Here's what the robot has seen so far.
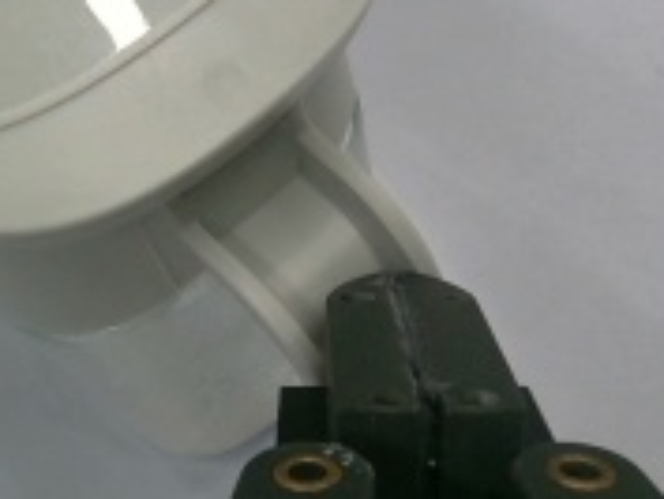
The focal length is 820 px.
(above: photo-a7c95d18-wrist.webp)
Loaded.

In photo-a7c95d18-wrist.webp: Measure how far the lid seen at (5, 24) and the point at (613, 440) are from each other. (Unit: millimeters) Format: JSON {"estimate_mm": 137}
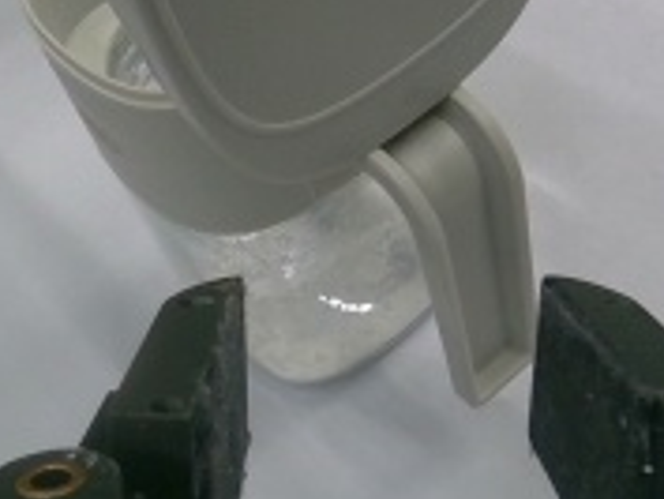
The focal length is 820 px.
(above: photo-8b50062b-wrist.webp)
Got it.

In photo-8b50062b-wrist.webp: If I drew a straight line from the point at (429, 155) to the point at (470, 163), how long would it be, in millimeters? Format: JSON {"estimate_mm": 8}
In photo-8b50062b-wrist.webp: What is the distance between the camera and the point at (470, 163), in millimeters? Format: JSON {"estimate_mm": 144}
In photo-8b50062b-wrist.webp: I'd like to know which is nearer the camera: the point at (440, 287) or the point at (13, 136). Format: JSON {"estimate": "point at (440, 287)"}
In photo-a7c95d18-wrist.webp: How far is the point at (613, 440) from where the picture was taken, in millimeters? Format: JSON {"estimate_mm": 168}
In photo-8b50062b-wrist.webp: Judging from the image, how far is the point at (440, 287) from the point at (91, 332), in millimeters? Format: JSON {"estimate_mm": 133}
